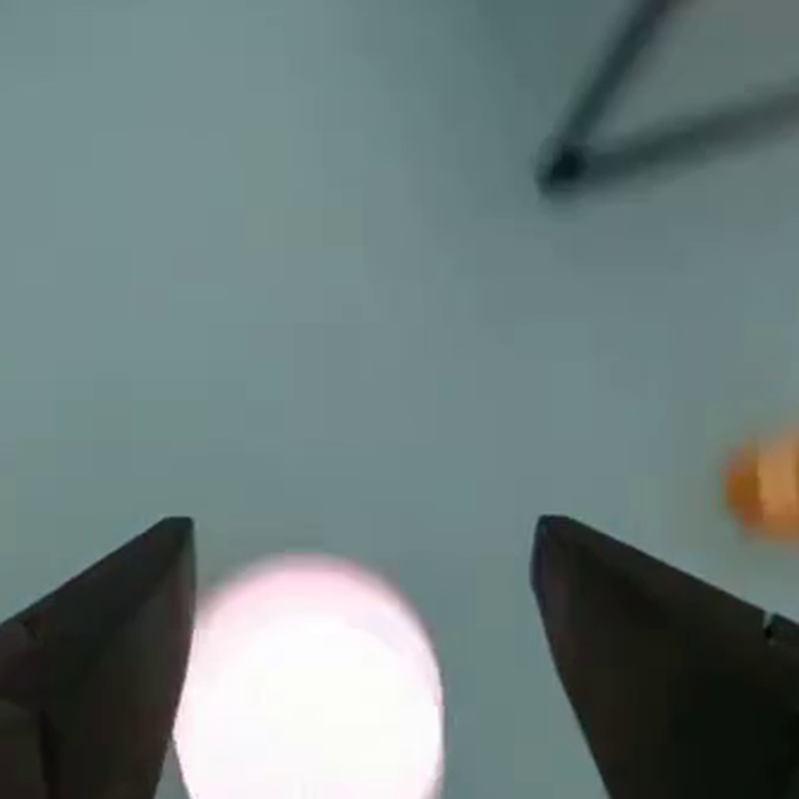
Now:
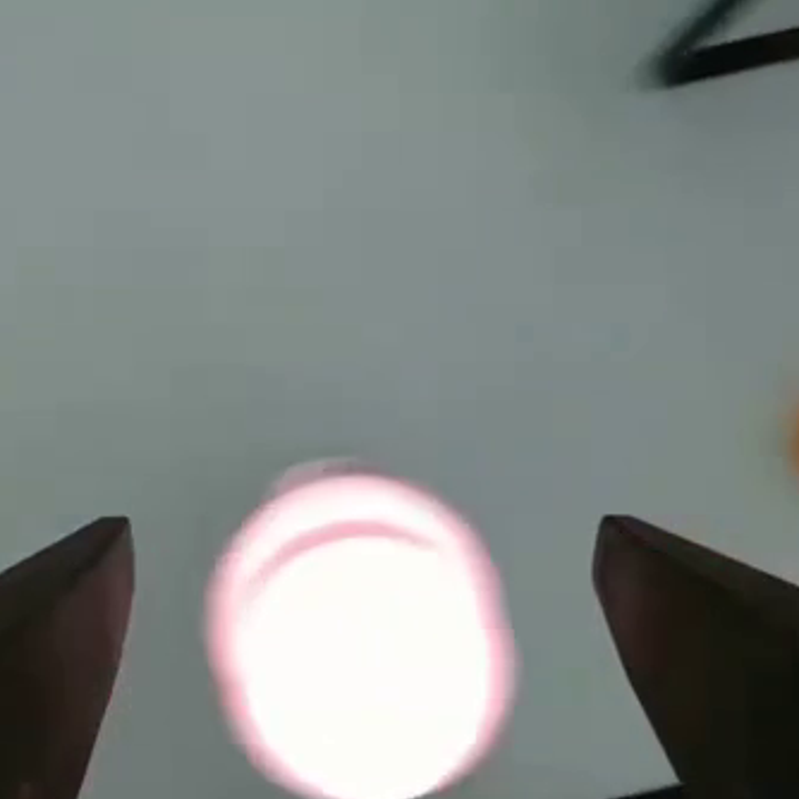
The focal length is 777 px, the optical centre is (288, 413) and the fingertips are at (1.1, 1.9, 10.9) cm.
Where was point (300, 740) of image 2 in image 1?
out of view
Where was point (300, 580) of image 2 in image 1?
[252, 659]
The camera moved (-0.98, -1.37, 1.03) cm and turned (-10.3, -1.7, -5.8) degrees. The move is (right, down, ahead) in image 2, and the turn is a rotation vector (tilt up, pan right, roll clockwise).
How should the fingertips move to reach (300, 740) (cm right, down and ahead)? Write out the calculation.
In image 1: out of view, so can't triangulate
Depth by eye ≈ 12.7 cm
Right of the camera = (x - centre x) · depth / focal length = (300 - 288) · 12.7 / 777 = 0.2 cm
Down from the camera = (y - centre y) · depth / focal length = (740 - 413) · 12.7 / 777 = 5.3 cm
Offset = (right, down, depth) - fingertips = (0.2, 5.3, 12.7) - (1.1, 1.9, 10.9) = (-0.9, 3.4, 1.8) cm
If I closed now, would that point be between the fingertips? no
